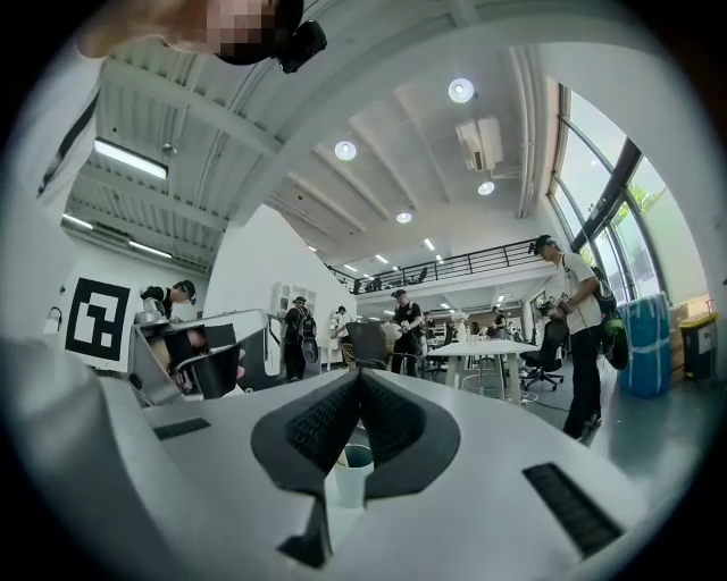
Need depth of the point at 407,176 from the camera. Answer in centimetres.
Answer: 490.4 centimetres
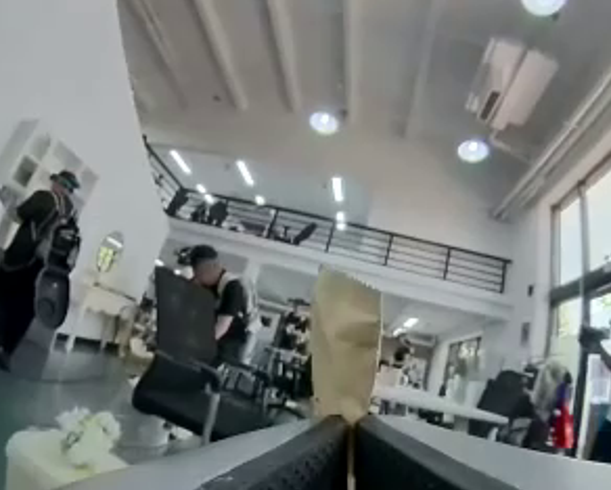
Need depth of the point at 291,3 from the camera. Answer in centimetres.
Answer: 467.5 centimetres
